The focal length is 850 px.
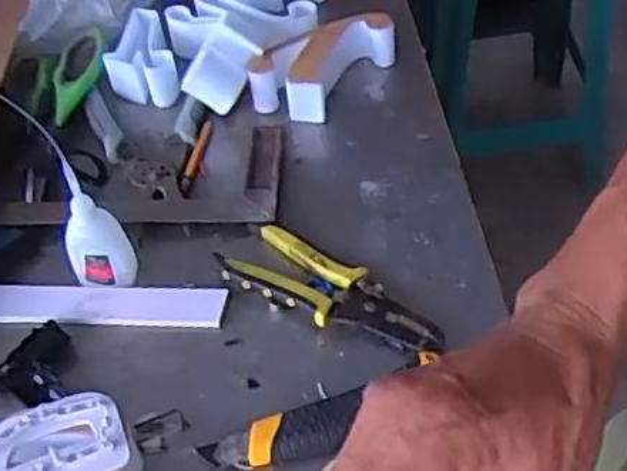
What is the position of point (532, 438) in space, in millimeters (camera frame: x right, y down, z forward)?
(73, 68, 281)

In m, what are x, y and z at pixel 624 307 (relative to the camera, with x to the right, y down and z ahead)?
(0.116, 0.027, 0.311)

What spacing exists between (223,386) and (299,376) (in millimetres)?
51

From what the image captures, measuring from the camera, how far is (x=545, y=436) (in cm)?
28.2

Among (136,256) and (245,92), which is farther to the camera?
(245,92)

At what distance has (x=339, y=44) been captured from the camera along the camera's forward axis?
762 mm

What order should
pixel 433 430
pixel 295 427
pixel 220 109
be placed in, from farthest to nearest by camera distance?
pixel 220 109 → pixel 295 427 → pixel 433 430

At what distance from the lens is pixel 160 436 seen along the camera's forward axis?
54.3 cm

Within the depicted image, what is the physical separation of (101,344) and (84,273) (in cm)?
5.4

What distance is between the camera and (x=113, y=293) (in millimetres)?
616

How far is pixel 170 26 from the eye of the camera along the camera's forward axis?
0.79 metres

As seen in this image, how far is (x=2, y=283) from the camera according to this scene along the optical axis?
2.067ft

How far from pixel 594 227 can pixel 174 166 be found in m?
0.42

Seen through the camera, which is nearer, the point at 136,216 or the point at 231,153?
the point at 136,216

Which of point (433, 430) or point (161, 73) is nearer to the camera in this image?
point (433, 430)

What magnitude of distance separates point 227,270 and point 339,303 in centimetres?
8.4

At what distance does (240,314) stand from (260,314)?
1.4 centimetres

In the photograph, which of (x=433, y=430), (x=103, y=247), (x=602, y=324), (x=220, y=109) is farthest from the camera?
(x=220, y=109)

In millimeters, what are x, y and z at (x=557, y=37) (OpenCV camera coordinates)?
(538, -434, 1851)

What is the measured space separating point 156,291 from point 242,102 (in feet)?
0.66

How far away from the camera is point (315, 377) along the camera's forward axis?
0.57 m

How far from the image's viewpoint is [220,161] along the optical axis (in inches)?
28.98

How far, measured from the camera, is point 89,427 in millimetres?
506
